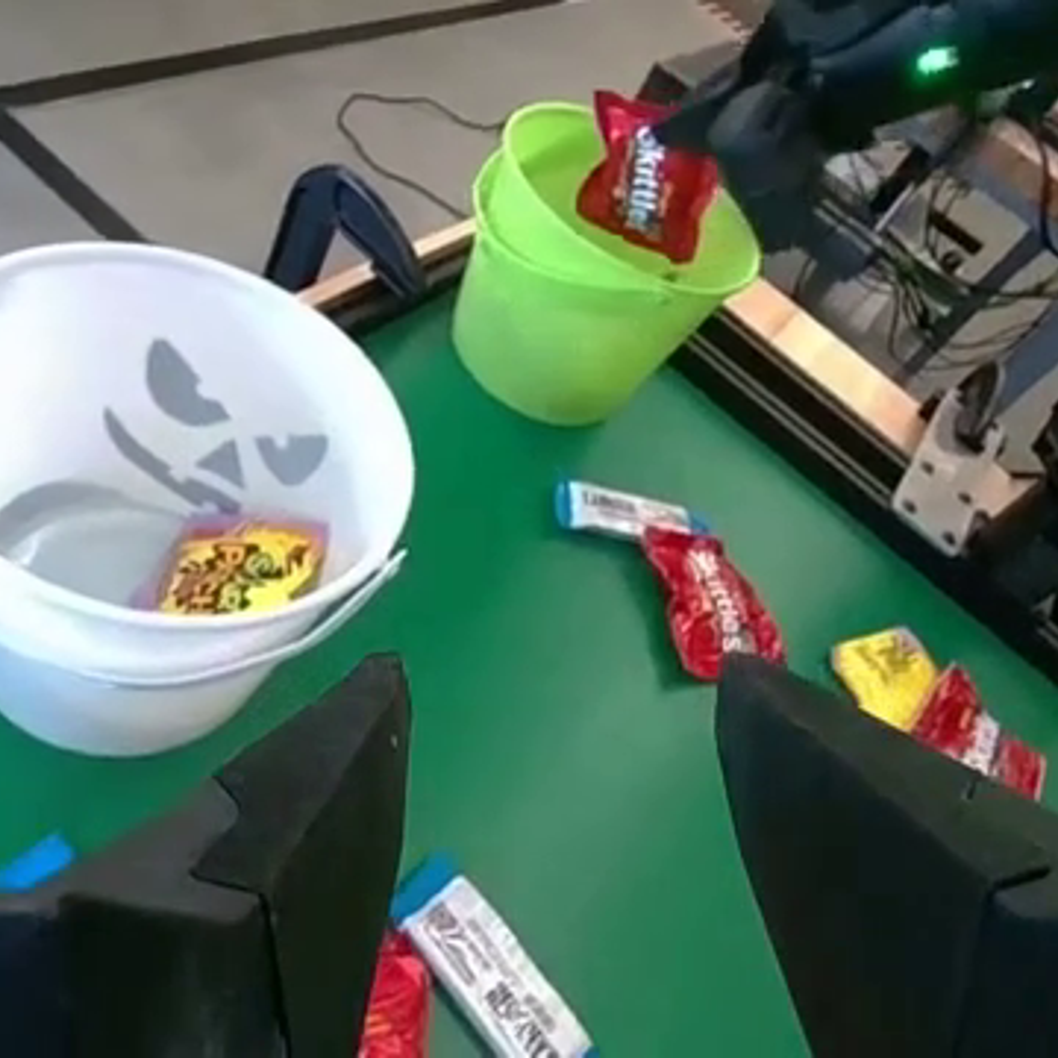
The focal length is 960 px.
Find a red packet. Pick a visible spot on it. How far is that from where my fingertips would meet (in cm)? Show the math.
Where the fingertips would meet: pixel (577, 704), depth ≈ 11.0 cm
Red packet: pixel (648, 189), depth ≈ 45.3 cm
Ahead = object depth - fingertip depth = 45.3 - 11.0 = 34.3 cm
Right of the fingertips ≈ 6.6 cm
Down from the fingertips ≈ -18.5 cm
Total distance = √(ahead² + right² + down²) = √(34.3² + 6.6² + (-18.5)²) = 39.5 cm
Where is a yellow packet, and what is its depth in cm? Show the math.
Location: (883, 665)
Edges: (862, 638), (918, 710)
Apparent size = √((918 - 862)² + (710 - 638)²) = 91 px
Real size ≈ 4.6 cm
Depth = focal length × real size / apparent size = 960 × 4.6 / 91 = 48.5 cm
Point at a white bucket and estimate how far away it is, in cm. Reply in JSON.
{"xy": [119, 383], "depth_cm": 34.4}
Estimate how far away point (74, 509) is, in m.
0.370
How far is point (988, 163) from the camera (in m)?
1.369
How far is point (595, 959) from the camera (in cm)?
35.2
